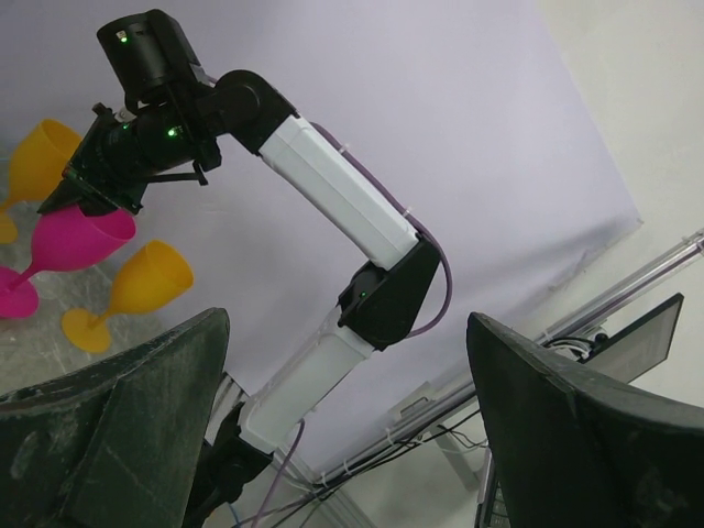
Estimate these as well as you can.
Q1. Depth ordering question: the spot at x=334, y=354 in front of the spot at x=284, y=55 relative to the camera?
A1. yes

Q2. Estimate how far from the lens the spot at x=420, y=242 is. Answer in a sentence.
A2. The scene depth at the spot at x=420, y=242 is 0.436 metres.

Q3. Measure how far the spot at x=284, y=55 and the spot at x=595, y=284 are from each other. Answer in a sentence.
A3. The spot at x=284, y=55 and the spot at x=595, y=284 are 0.742 metres apart.

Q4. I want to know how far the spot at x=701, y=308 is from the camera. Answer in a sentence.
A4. From where the picture was taken, the spot at x=701, y=308 is about 0.893 metres away.

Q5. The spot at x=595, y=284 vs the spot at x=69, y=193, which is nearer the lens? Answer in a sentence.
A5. Out of the spot at x=595, y=284 and the spot at x=69, y=193, closest to the camera is the spot at x=69, y=193.

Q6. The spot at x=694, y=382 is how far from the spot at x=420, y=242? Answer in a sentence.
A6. A straight line from the spot at x=420, y=242 to the spot at x=694, y=382 would be 0.893 metres long.

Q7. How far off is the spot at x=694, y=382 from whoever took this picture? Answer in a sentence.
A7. The spot at x=694, y=382 has a depth from the camera of 0.937 metres.

